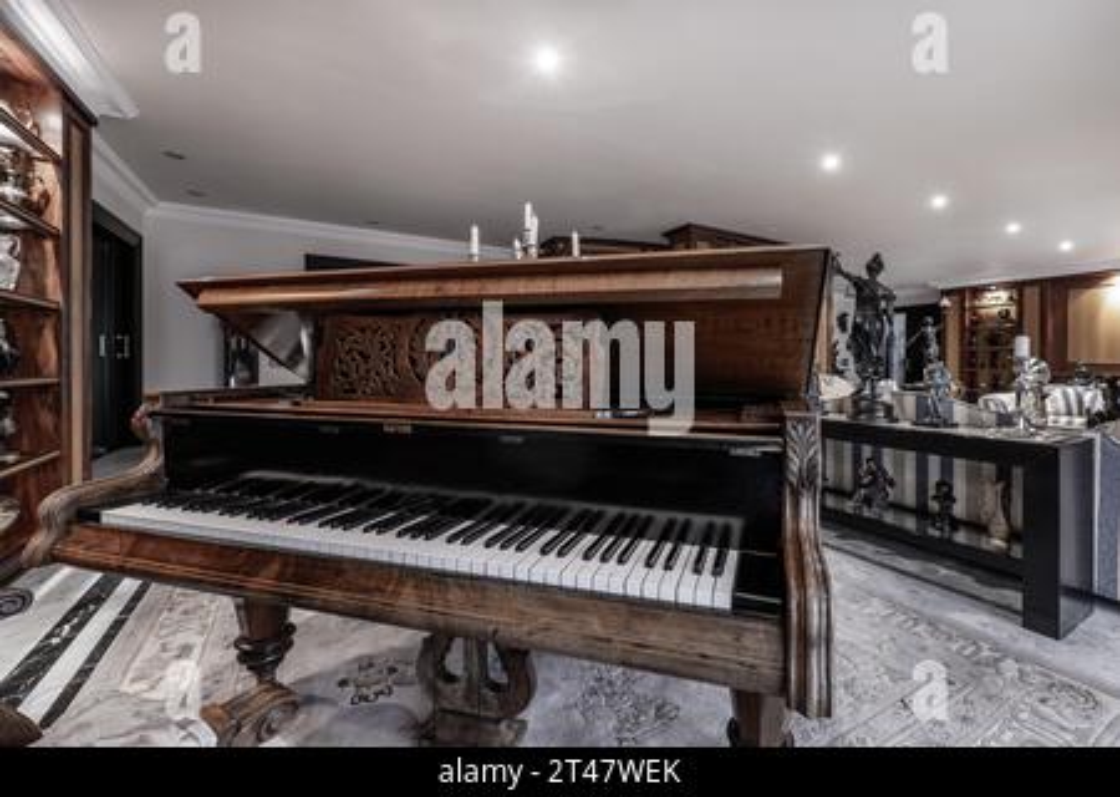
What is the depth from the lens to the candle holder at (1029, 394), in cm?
244.5
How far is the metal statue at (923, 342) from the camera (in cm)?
285.0
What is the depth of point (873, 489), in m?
3.072
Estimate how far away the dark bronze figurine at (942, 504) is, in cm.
271.3
